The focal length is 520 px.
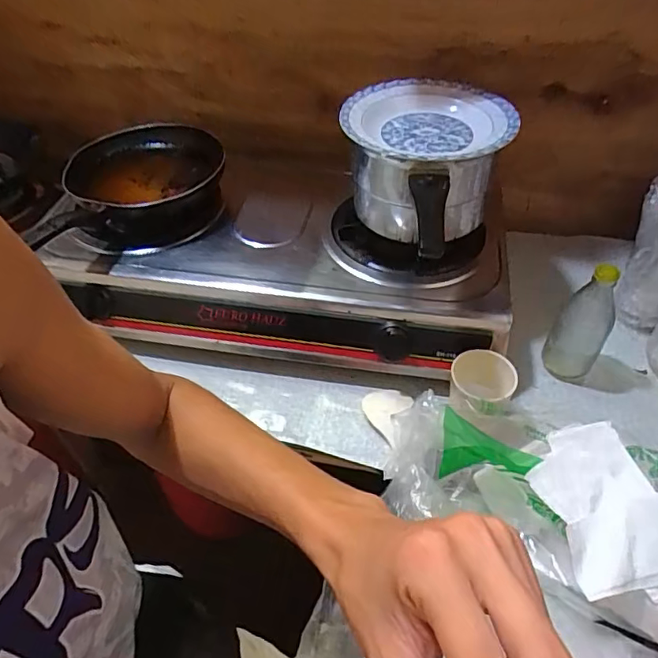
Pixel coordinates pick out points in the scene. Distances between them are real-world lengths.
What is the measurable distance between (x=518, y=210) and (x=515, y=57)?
0.288 m

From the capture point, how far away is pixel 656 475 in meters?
0.531

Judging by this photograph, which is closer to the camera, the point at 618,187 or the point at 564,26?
the point at 564,26

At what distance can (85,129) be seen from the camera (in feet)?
3.473

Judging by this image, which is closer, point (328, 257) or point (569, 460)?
point (569, 460)

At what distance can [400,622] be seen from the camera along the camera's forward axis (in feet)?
0.699

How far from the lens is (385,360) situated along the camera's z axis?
69.0 centimetres

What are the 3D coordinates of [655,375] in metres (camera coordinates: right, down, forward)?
(0.456, 0.065, 0.723)

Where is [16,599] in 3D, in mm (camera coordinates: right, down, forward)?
(-145, 125, 240)

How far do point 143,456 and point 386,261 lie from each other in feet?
1.464

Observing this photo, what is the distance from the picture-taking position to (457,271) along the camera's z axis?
0.726m

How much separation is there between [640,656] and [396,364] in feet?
1.263

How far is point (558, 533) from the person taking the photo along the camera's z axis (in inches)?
20.25

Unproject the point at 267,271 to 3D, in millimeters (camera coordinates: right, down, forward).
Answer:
(-85, -81, 718)

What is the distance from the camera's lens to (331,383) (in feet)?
2.362

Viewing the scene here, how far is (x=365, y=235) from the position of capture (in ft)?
2.469

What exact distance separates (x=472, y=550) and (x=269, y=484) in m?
0.155

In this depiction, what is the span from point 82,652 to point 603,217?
41.70 inches

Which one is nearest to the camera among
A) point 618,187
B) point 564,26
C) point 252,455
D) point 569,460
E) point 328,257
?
point 252,455

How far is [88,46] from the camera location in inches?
37.83

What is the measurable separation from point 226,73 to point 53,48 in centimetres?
33.0

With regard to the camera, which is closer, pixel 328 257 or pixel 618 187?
pixel 328 257

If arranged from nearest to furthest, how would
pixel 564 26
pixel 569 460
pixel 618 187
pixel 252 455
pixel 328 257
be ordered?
pixel 252 455, pixel 569 460, pixel 328 257, pixel 564 26, pixel 618 187
